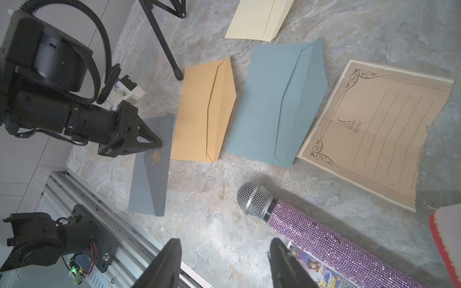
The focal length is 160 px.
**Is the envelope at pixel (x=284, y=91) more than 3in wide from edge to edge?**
Yes

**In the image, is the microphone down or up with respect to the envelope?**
Down

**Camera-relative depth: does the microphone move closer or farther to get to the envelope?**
Farther

